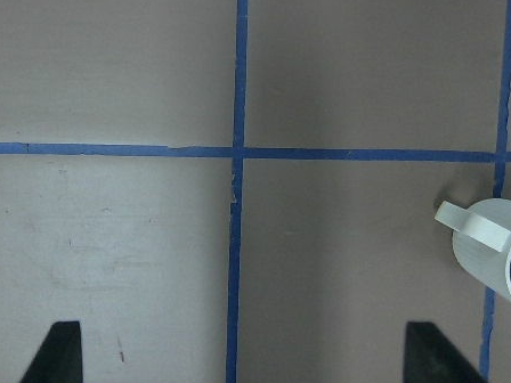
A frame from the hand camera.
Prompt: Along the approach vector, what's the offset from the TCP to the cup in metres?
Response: 0.240

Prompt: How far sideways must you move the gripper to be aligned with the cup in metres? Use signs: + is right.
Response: 0.220

